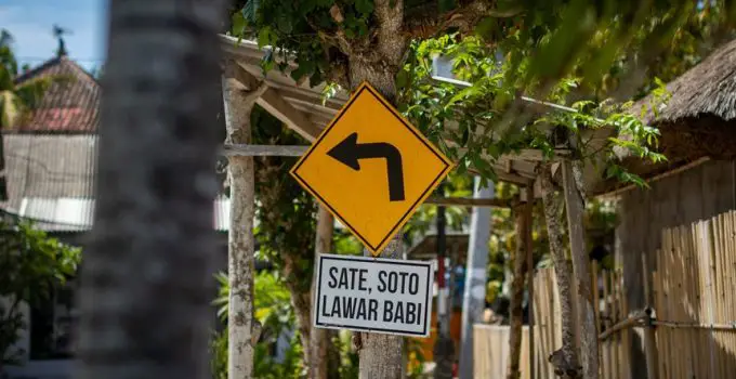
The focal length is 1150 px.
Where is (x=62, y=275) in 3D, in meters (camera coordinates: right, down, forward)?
(-5.47, 1.54, 20.55)

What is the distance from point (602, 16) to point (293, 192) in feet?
30.9

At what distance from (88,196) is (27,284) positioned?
4.51 metres

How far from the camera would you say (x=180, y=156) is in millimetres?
2793

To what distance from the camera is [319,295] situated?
22.3ft

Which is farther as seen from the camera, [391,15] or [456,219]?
[456,219]

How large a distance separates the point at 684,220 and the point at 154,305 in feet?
36.6

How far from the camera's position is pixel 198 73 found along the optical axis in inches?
113

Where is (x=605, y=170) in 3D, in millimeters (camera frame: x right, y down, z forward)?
(2282, -182, 11031)

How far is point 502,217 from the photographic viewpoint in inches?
926

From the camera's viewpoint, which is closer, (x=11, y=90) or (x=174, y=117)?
(x=174, y=117)

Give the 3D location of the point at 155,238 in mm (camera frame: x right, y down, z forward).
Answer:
(-507, 117, 2740)

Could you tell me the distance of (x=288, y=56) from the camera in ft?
26.2

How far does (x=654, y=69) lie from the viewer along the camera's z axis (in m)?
18.1

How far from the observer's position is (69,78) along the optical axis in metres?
17.8

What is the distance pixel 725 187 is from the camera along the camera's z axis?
12.2 metres

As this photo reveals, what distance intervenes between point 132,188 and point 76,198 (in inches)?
864

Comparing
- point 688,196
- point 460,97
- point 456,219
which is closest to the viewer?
point 460,97

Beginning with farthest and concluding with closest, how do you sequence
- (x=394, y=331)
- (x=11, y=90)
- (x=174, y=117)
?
(x=11, y=90), (x=394, y=331), (x=174, y=117)

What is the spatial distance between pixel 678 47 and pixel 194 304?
1592 cm

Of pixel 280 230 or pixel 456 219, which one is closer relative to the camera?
pixel 280 230

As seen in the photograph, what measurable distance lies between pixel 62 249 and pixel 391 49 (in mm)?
14656

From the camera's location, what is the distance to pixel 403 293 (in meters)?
6.70
